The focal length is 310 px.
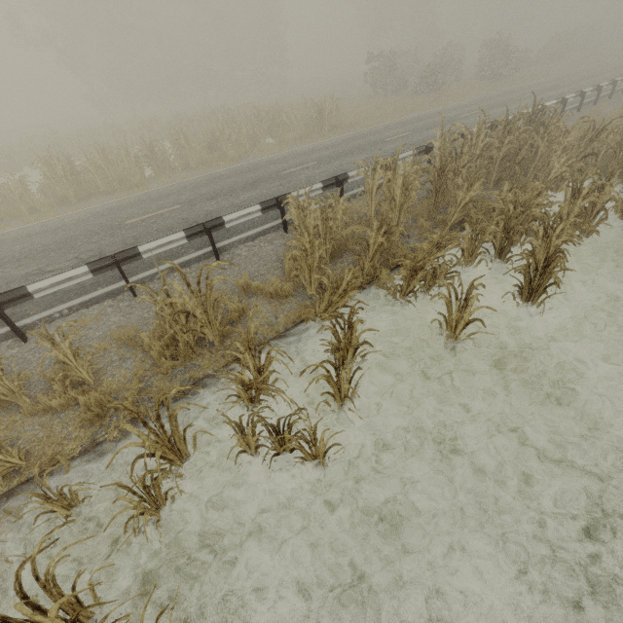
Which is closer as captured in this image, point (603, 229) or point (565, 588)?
point (565, 588)

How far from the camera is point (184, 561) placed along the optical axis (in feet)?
12.0

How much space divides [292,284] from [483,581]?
5.10 meters

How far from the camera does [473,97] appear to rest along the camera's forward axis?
23.7 meters

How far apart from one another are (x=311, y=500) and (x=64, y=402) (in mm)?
3826

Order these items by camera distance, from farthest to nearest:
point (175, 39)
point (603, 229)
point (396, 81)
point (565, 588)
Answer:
point (175, 39) > point (396, 81) > point (603, 229) > point (565, 588)

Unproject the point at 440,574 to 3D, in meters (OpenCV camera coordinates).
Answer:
(1.37, 2.80, 3.31)

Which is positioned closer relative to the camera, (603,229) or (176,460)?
(176,460)

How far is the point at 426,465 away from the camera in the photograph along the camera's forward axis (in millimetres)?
4176

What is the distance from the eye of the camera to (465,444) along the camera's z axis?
434cm

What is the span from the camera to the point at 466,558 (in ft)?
11.1

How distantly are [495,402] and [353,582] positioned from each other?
3164 mm

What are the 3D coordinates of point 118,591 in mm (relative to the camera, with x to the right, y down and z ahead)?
(-2172, 3146, 3502)

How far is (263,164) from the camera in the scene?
45.0 feet

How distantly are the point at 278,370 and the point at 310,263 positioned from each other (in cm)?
200

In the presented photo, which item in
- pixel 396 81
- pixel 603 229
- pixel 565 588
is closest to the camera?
pixel 565 588

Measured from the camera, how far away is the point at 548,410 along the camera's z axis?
4.59 metres

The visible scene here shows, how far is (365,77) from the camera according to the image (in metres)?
28.2

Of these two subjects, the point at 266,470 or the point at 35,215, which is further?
the point at 35,215

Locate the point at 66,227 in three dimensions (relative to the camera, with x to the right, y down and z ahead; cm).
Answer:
(-793, -273, 1009)
